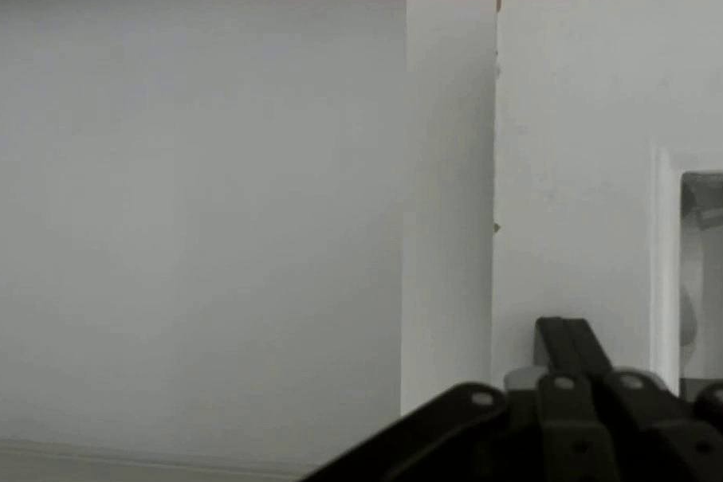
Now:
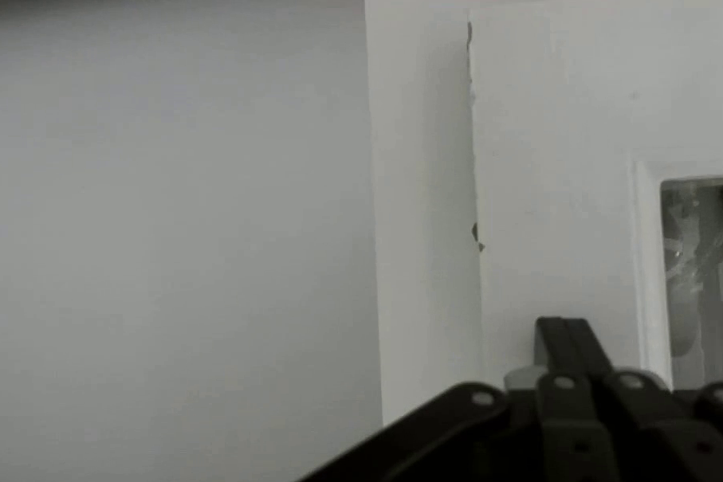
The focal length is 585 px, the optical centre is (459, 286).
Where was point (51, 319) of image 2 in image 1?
[85, 274]
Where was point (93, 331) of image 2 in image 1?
[124, 289]
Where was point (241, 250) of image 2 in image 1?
[267, 219]
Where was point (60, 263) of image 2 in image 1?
[96, 221]
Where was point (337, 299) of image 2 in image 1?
[357, 272]
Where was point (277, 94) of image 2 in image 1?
[309, 69]
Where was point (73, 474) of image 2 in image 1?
[101, 422]
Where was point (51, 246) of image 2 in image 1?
[87, 205]
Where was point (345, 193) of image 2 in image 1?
[370, 171]
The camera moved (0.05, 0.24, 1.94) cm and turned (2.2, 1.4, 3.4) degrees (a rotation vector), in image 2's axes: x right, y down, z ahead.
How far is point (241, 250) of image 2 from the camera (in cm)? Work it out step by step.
Same point in image 1: (267, 219)
Lens distortion: small
With the camera's turn undone = (267, 219) rotated by (-2.2, -1.4, -3.4) degrees = (249, 253)
Shift in x = 249 − 241 = 8 px, too small to triangulate
Depth ≈ 54.9 cm
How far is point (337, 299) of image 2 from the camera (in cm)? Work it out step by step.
Same point in image 1: (357, 272)
Lens distortion: small
With the camera's turn undone = (357, 272) rotated by (-2.2, -1.4, -3.4) degrees = (342, 301)
Shift in x = 342 − 337 = 5 px, too small to triangulate
Depth ≈ 53.2 cm
